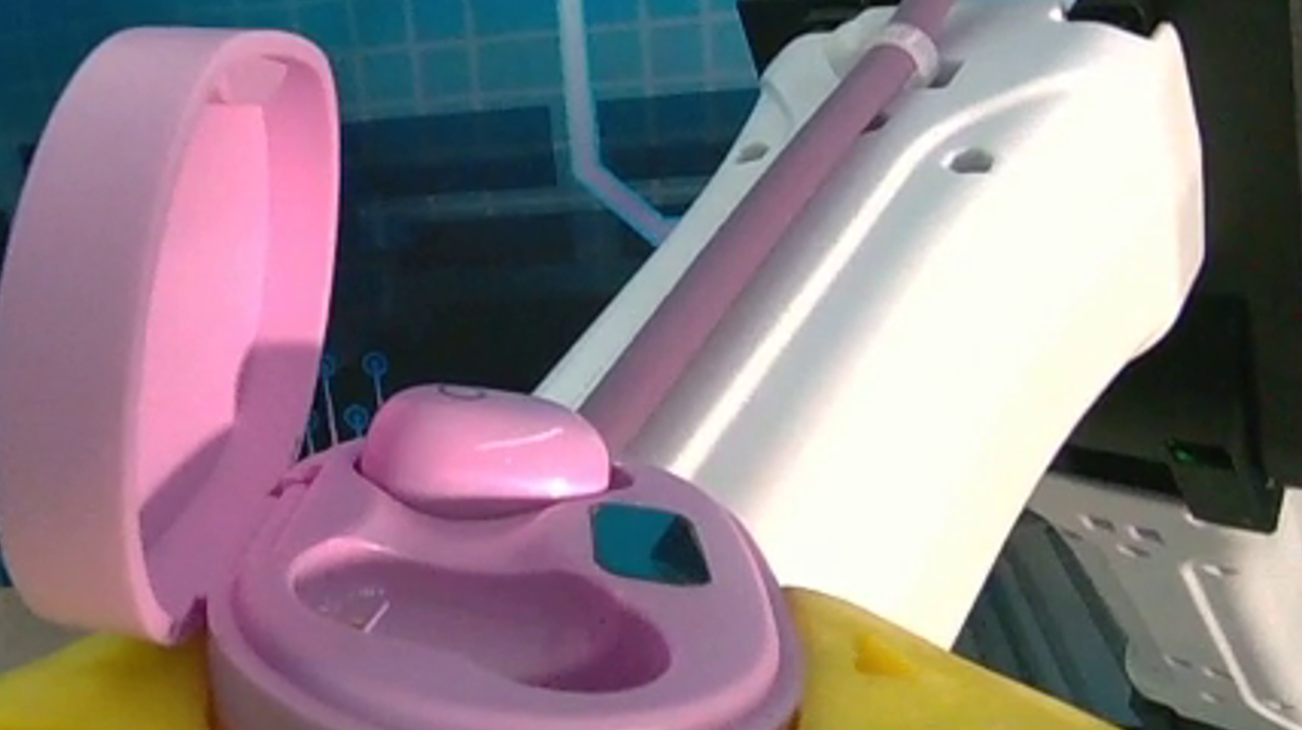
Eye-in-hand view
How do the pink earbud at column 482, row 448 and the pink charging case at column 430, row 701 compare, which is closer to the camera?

The pink charging case.

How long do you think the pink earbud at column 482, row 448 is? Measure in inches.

About 0.7 in.

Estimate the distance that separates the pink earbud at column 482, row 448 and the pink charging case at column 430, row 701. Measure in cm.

About 2.4 cm.

